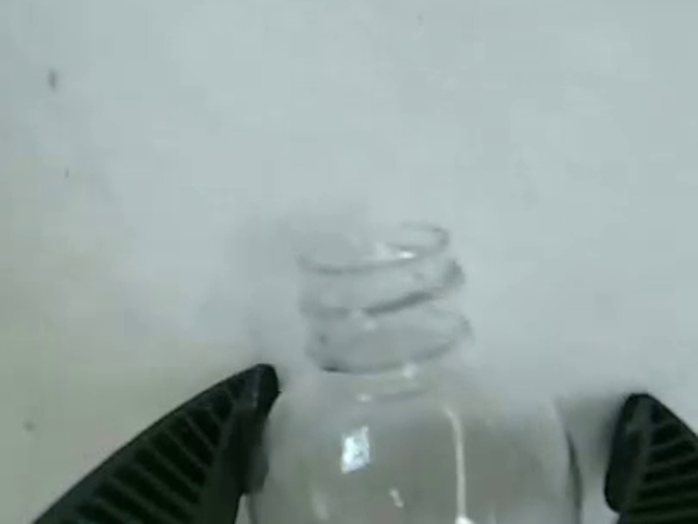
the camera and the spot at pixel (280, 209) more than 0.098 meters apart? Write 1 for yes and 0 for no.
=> 1
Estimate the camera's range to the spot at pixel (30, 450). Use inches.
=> 5.6 inches
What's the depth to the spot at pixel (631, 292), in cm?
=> 13.4 centimeters
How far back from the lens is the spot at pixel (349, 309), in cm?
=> 13.5 centimeters
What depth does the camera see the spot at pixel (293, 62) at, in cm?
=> 12.5 centimeters
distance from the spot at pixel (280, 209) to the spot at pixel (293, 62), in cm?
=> 2.3 centimeters
